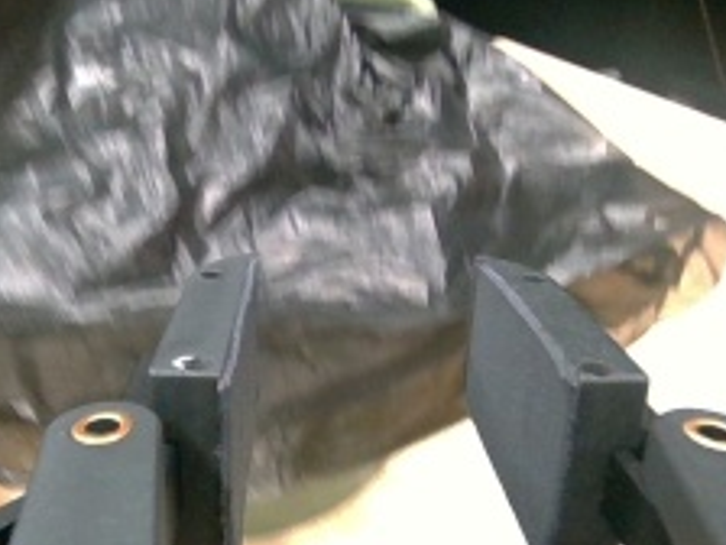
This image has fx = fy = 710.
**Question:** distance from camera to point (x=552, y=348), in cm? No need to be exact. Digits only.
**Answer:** 8

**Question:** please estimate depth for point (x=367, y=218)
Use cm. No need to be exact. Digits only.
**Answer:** 18

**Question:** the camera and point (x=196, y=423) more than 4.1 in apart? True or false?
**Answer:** false

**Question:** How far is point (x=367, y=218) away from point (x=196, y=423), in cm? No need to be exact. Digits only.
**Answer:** 12

